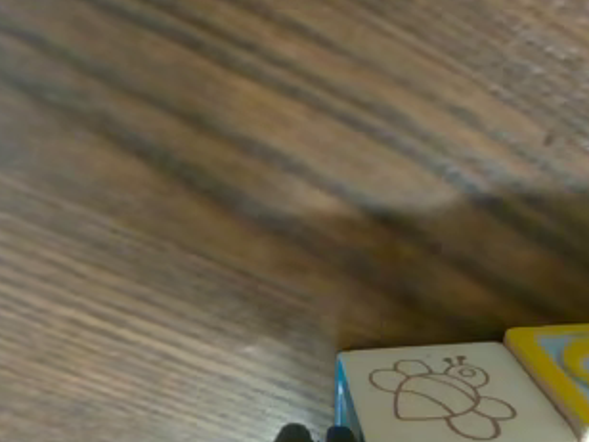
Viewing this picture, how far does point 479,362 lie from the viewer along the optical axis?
0.344 feet

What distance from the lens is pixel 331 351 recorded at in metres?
0.11

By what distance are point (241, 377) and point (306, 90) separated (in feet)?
0.17

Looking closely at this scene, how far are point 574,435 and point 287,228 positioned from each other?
54 millimetres

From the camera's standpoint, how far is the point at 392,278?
0.354 ft

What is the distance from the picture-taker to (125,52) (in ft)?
0.31

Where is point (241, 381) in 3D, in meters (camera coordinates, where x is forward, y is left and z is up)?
(0.112, 0.009, -0.029)

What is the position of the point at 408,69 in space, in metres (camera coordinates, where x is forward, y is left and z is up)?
(0.097, -0.018, 0.024)

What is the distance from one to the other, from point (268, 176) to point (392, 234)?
0.02m

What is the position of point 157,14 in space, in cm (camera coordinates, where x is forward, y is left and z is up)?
(9.2, 2.0, 3.0)

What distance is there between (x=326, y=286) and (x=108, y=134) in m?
0.04

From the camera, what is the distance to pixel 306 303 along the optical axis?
0.355ft

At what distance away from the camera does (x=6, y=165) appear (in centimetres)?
9.7

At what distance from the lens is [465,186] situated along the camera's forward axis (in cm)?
10.4

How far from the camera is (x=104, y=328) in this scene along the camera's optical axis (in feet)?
0.35

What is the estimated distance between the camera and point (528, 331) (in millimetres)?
110

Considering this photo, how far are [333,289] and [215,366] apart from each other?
0.03 meters
